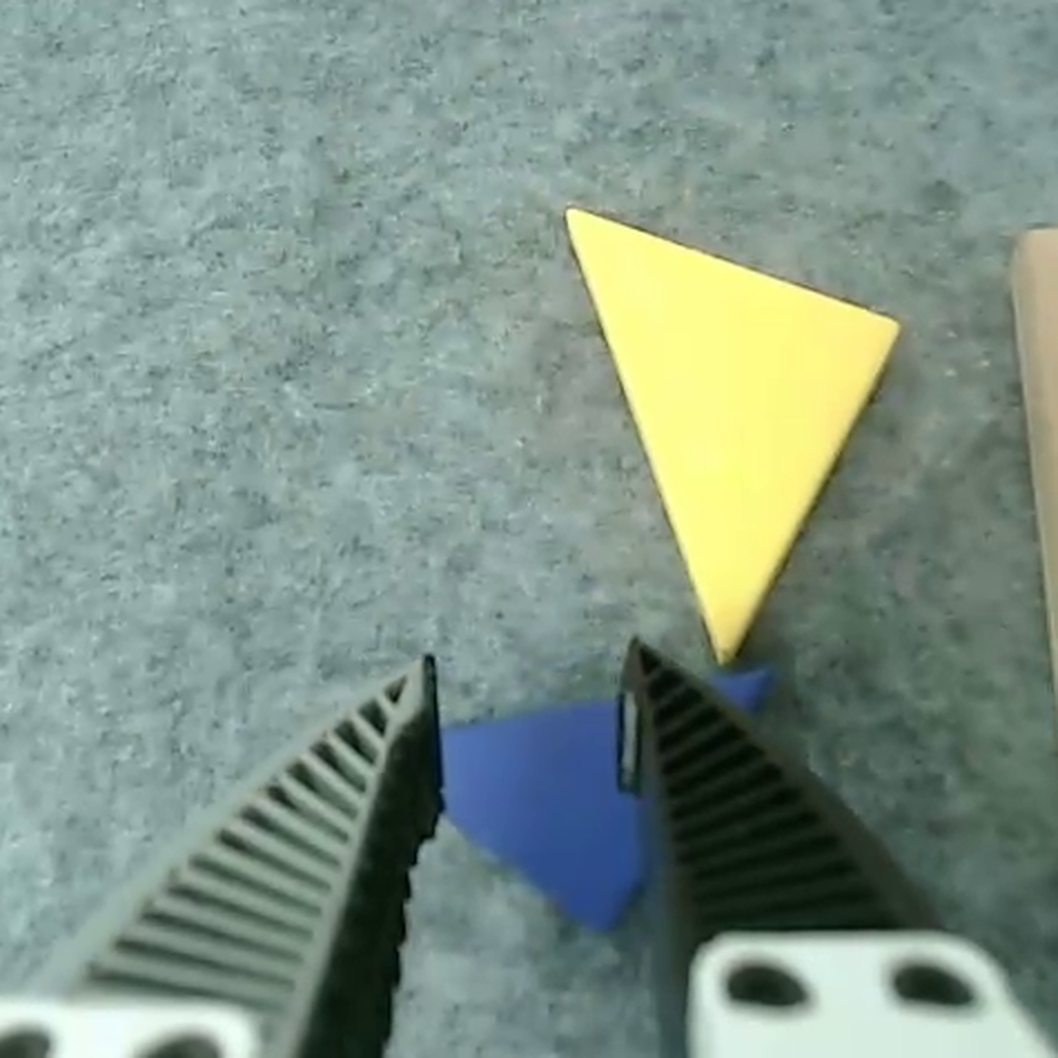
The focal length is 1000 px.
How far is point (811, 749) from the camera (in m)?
0.151
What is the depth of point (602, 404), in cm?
17.4
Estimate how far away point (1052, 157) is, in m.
0.176
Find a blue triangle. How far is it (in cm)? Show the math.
Position in the image: (533, 796)
Edges: (524, 715), (561, 909)
Span in pixels = √((561 − 524)² + (909 − 715)²) = 197 px
Real span ≈ 2.7 cm
Depth = focal length × real span ÷ span in pixels = 1000 × 2.7 ÷ 197 = 13.7 cm
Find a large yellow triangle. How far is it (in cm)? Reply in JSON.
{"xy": [751, 368], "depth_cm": 16.5}
